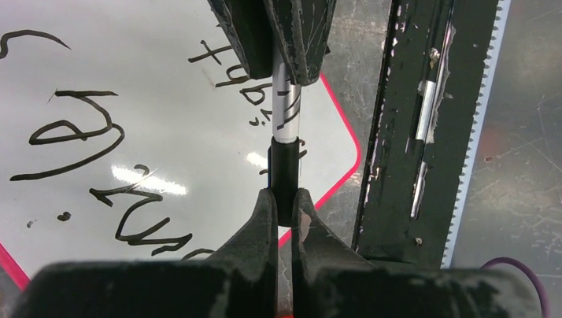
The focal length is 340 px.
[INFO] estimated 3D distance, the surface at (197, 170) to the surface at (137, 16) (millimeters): 122
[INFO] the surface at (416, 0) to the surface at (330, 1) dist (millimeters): 339
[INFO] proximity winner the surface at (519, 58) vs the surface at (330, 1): surface at (330, 1)
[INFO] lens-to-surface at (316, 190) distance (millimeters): 329
